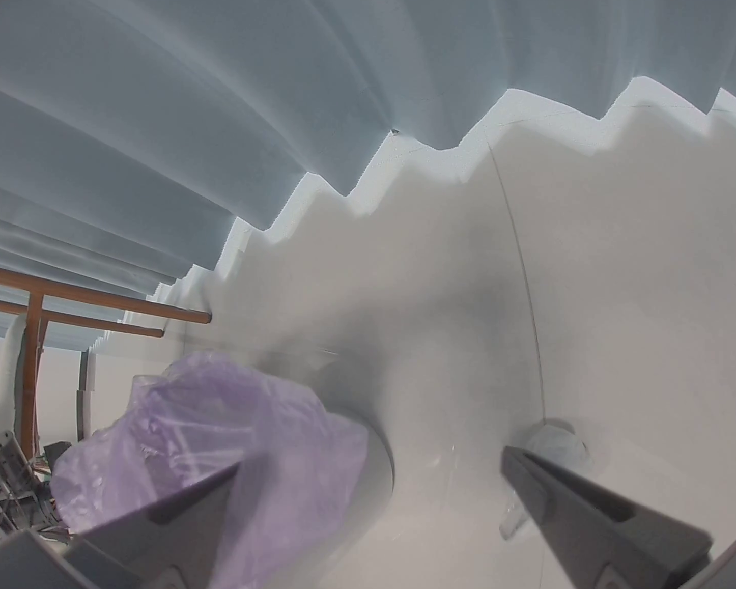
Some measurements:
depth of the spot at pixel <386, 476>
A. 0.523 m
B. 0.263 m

B. 0.263 m

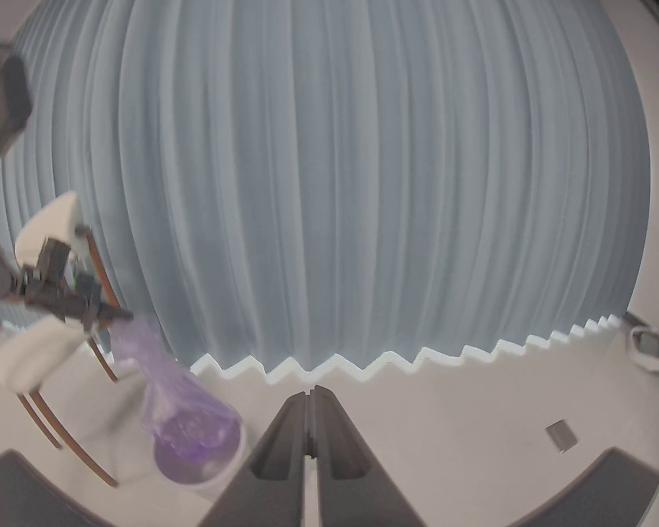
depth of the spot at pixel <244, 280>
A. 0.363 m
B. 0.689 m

B. 0.689 m

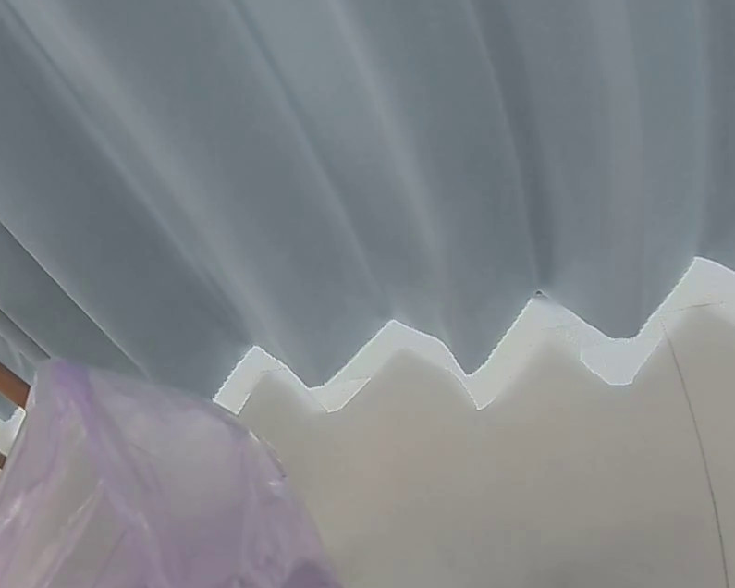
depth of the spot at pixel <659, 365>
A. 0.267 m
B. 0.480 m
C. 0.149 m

B. 0.480 m

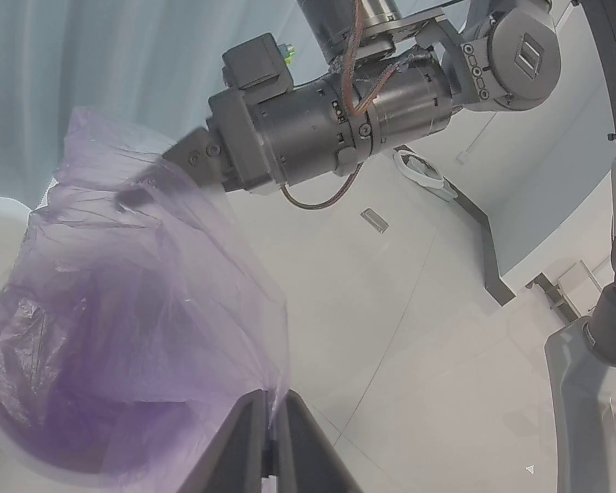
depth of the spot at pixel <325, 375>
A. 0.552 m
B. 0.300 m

A. 0.552 m

